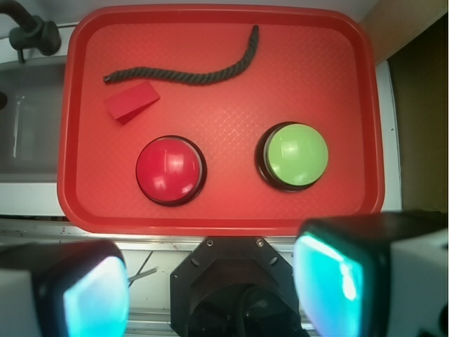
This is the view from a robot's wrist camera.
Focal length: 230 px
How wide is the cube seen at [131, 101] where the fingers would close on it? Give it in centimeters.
roughly 3.4 centimeters

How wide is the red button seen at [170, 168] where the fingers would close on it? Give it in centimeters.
roughly 8.3 centimeters

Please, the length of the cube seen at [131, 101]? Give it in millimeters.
roughly 65 millimeters

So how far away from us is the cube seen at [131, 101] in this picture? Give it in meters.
roughly 0.294 meters

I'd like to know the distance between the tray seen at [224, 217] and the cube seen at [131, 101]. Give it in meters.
roughly 0.190 meters

